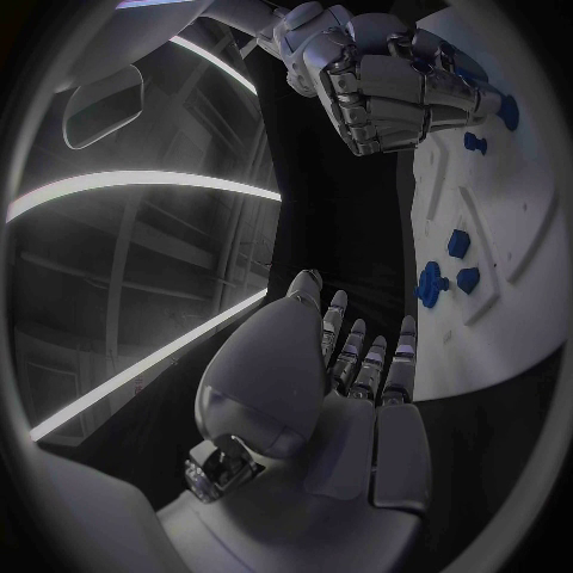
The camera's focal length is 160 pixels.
estimated depth of pixel (207, 142) ... 1.93 m
range to pixel (204, 119) ... 1.77 m
depth at pixel (145, 252) ... 1.54 m
viewer distance to pixel (153, 262) ... 1.66 m
